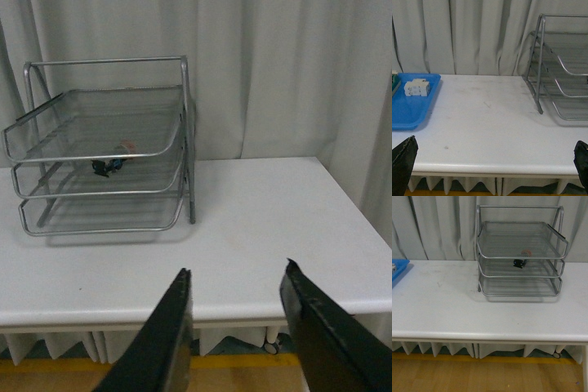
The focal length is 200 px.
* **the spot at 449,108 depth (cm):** 59.7
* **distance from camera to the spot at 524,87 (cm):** 75.0
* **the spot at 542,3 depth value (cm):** 64.1
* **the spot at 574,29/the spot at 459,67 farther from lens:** spot at 459,67
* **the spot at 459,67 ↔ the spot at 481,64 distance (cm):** 9.2
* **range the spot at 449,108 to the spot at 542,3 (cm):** 45.3
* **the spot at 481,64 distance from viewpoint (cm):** 77.4
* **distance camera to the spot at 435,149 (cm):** 44.7
